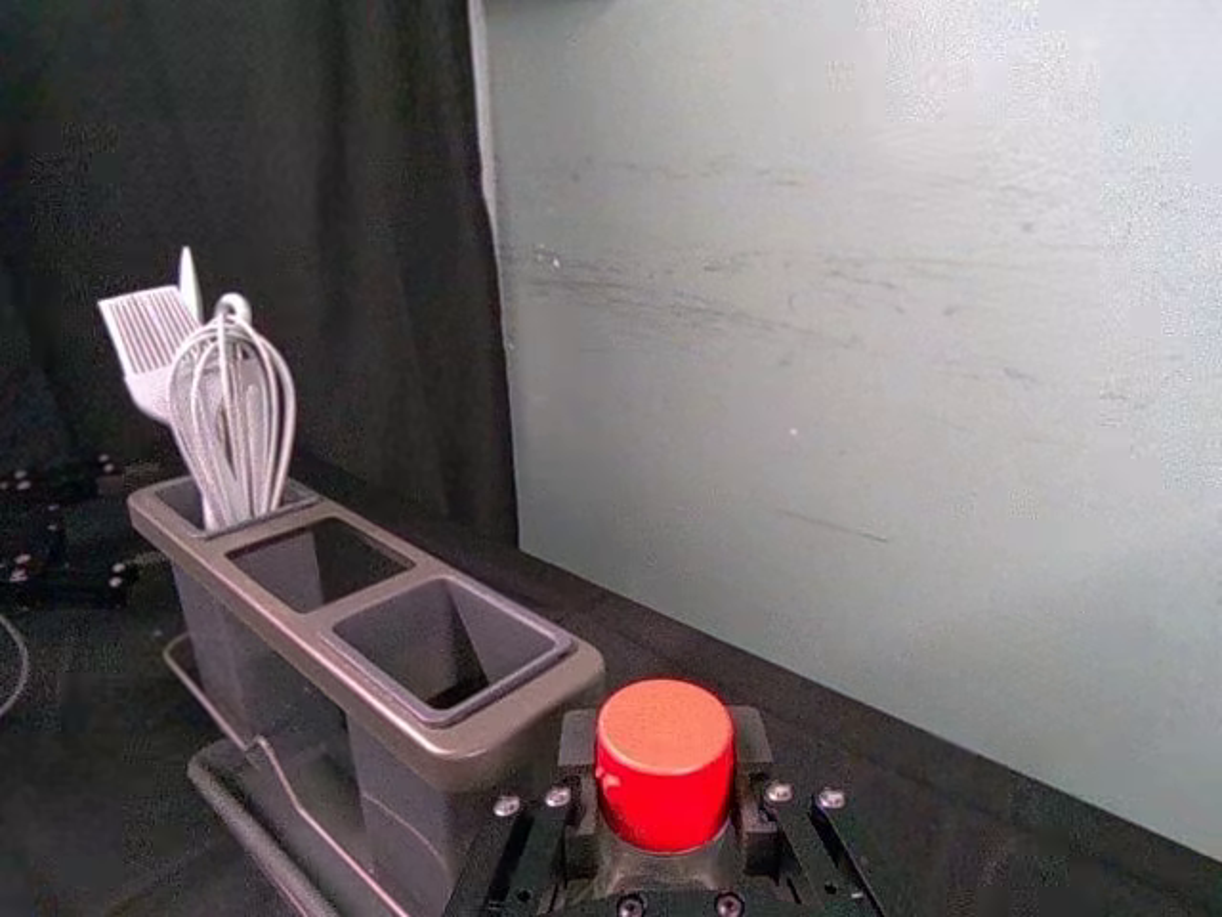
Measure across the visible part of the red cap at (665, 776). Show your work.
True size ≈ 3.2 cm
Edges: (665, 679), (665, 854)
Size in the image = 854 − 679 = 175 px
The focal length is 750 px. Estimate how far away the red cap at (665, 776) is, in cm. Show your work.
Distance from the camera = focal length × true size / size in the image = 750 × 3.2 / 175 = 13.7 cm
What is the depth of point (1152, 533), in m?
0.581
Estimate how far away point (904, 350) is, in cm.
66.5
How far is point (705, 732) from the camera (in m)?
0.141
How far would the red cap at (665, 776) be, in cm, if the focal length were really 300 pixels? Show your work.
Distance from the camera = focal length × true size / size in the image = 300 × 3.2 / 175 = 5.5 cm
